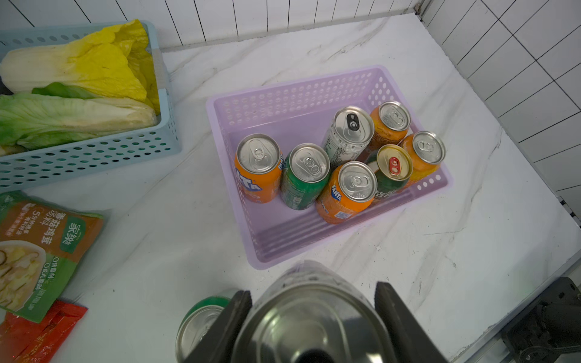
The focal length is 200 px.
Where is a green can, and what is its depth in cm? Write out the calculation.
Location: (307, 165)
Edges: (282, 173), (328, 180)
Apparent span = sqrt((328 - 282)^2 + (180 - 173)^2) = 47 px
True span: about 5.9 cm
Distance from the camera = focal length * true span / apparent span = 200 * 5.9 / 47 = 25.1 cm
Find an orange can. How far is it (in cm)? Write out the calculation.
Location: (346, 197)
Edges: (328, 182), (368, 206)
Apparent span = sqrt((368 - 328)^2 + (206 - 182)^2) = 47 px
True span: about 5.7 cm
Distance from the camera = focal length * true span / apparent span = 200 * 5.7 / 47 = 24.3 cm
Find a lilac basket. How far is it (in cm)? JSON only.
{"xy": [289, 111], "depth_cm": 40.0}
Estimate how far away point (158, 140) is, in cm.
30.6
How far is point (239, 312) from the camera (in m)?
0.072
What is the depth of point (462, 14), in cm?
54.0
